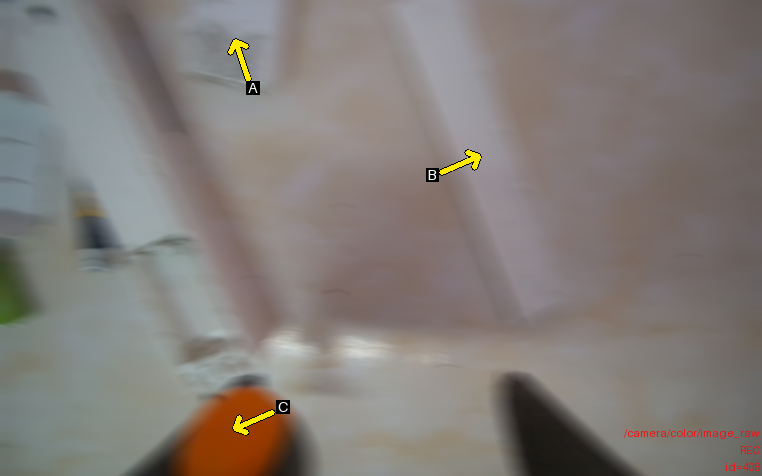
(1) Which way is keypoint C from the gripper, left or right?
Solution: left
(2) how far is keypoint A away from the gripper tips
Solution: 137 millimeters
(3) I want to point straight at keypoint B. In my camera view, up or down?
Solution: up
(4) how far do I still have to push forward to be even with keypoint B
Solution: 65 millimeters
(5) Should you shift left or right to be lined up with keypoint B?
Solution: right
